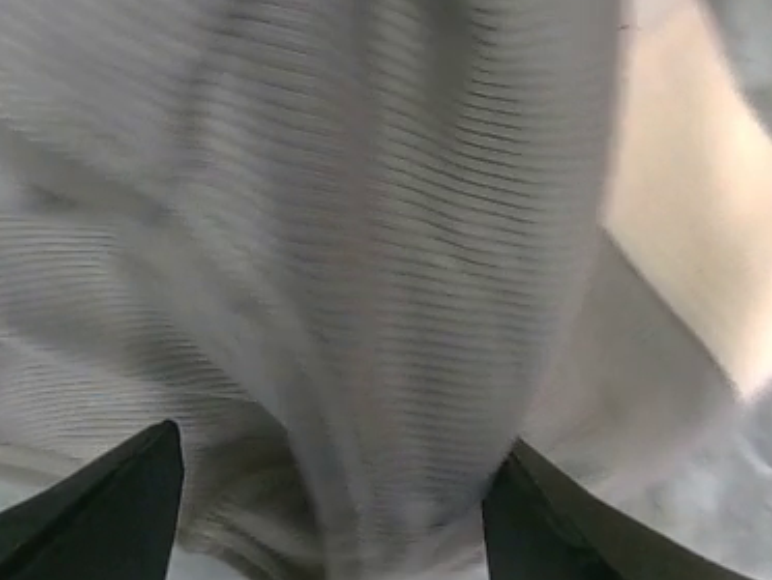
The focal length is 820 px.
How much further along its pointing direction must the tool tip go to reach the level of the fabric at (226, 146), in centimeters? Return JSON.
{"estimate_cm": 2.7}

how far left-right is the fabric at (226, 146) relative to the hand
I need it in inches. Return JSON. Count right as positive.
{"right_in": -0.6}

